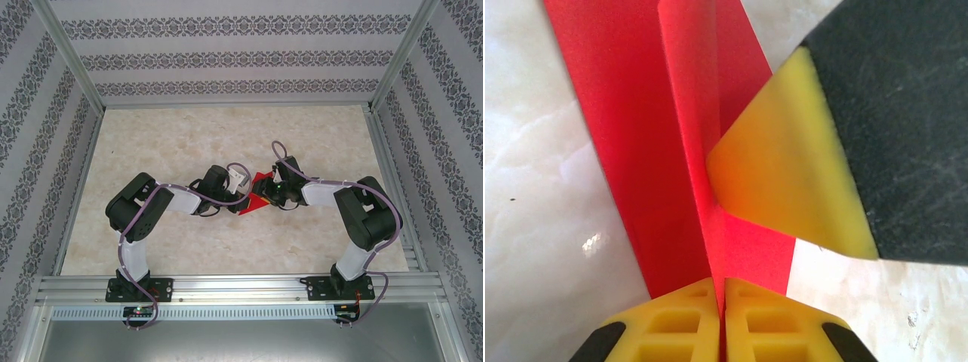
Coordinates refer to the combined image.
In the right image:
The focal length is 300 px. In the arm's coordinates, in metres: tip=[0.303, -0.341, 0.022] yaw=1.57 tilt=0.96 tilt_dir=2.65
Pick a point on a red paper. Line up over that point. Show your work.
Red paper: pixel (636, 151)
Going straight down, the gripper lands at: (711, 291)
Gap right in the picture ≈ -0.031 m
Gap up in the picture ≈ 0.043 m
Picture right, in the arm's axes = (cos(yaw), sin(yaw)) = (cos(1.57), sin(1.57)) = (0.001, 1.000)
Picture up, in the arm's axes = (-sin(yaw), cos(yaw)) = (-1.000, 0.001)
Move = gap right * picture right + gap up * picture up = -0.031 * (0.001, 1.000) + 0.043 * (-1.000, 0.001) = (-0.043, -0.031) m
New position = tip + move = (0.303, -0.341) + (-0.043, -0.031) = (0.260, -0.372) m
Distance to move = sqrt((-0.043)^2 + (-0.031)^2) = 0.053 m
Already lined up (within 0.02 m)? 0.053 >= 0.02, so no
